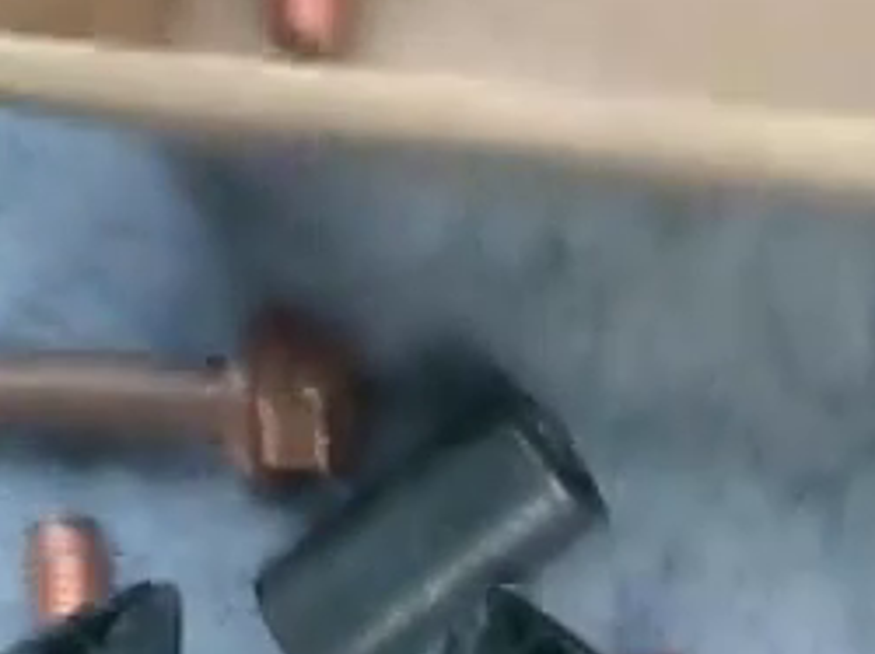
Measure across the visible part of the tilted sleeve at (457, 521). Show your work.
Real size ≈ 3.7 cm
Edge pixels: (285, 646), (572, 440)
Apparent size = √((572 − 285)² + (646 − 440)²) = 353 px
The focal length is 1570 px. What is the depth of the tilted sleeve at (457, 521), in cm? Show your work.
Depth = focal length × real size ÷ apparent size = 1570 × 3.7 ÷ 353 = 16.5 cm
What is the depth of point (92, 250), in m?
0.186
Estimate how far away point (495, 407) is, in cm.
16.5
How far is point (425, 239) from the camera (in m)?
0.174
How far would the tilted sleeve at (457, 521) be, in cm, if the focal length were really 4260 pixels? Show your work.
Depth = focal length × real size ÷ apparent size = 4260 × 3.7 ÷ 353 = 44.7 cm
